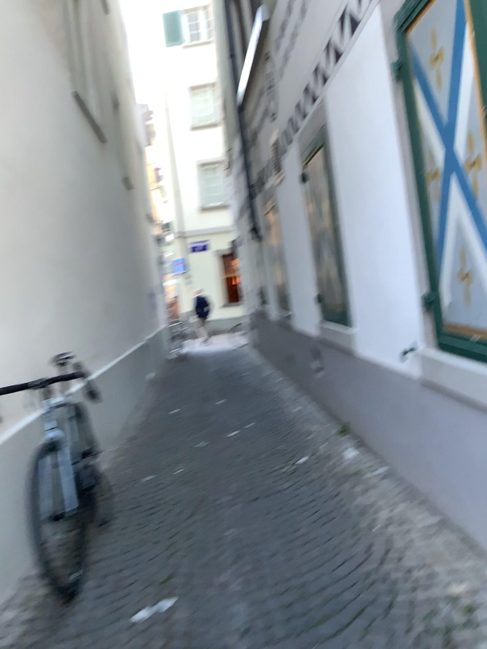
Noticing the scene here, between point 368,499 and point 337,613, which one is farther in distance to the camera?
point 368,499

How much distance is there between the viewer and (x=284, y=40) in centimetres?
471

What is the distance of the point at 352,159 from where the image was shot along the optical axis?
3.31 m

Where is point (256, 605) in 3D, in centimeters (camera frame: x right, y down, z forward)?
(6, 120, 224)

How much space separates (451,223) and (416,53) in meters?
0.72

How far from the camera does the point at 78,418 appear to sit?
381 cm

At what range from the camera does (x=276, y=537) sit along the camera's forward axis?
2820 mm

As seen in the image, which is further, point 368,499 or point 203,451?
point 203,451

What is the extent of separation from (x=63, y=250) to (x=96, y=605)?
273 cm

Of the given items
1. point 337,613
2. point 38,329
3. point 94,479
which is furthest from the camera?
point 94,479

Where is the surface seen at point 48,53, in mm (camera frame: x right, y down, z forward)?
(-1637, -2229, 4551)

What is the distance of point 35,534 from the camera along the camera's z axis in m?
2.70

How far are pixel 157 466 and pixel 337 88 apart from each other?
304cm

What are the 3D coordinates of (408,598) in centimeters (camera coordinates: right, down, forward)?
(65, 110, 210)

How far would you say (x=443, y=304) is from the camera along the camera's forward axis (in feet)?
7.67

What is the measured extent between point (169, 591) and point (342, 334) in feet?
7.73

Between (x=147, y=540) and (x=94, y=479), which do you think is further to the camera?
(x=94, y=479)

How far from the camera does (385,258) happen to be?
118 inches

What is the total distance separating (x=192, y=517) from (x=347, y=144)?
97.5 inches

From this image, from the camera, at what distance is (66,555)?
2.66 meters

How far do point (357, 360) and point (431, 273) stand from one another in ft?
5.03

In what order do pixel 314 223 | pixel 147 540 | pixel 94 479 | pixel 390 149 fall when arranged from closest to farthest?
pixel 390 149, pixel 147 540, pixel 94 479, pixel 314 223

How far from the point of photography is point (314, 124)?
4223 millimetres
